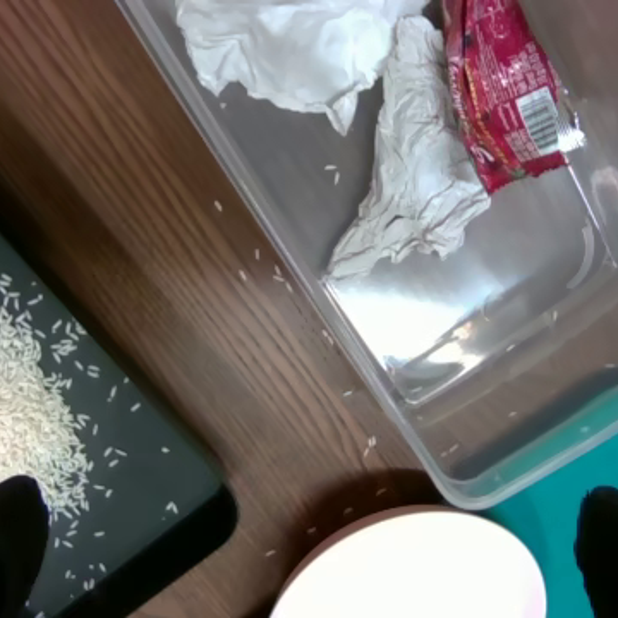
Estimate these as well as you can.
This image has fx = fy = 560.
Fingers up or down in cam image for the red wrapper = up
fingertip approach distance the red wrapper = 23 cm
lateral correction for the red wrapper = right
